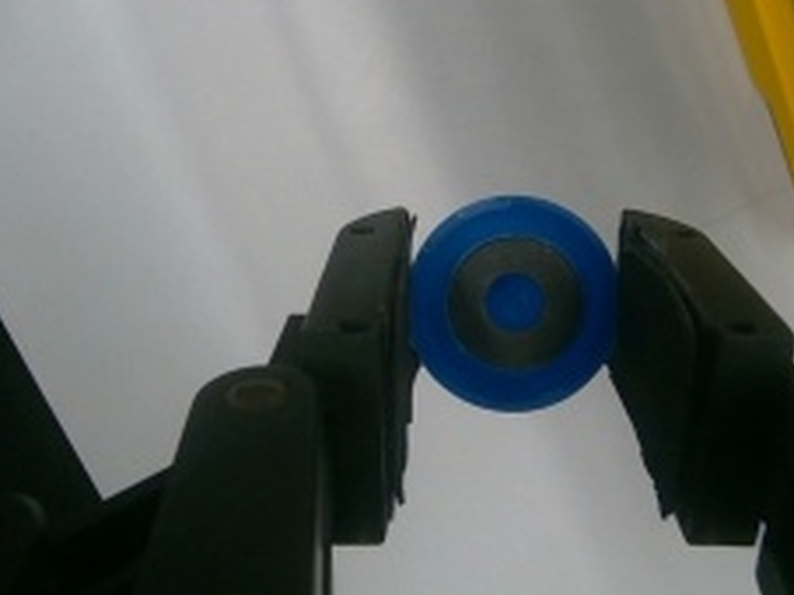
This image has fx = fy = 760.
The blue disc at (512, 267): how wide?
The blue disc at (512, 267): about 24 mm.
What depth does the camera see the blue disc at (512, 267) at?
Depth: 89 mm.
